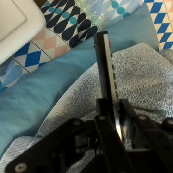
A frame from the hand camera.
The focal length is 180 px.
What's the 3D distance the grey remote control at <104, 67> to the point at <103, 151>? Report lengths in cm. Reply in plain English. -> Straight line: 8.5 centimeters.
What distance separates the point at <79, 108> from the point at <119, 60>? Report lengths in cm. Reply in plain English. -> They're about 8.4 centimeters apart.
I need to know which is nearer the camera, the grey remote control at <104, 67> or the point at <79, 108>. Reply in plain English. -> It's the grey remote control at <104, 67>.
